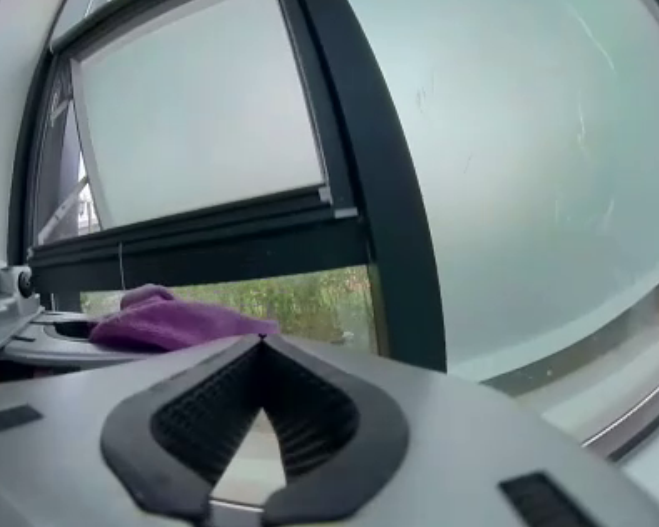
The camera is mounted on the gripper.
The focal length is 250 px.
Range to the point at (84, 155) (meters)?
about 0.491 m
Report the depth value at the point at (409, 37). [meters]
about 0.396 m
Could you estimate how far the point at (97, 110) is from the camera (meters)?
about 0.475 m
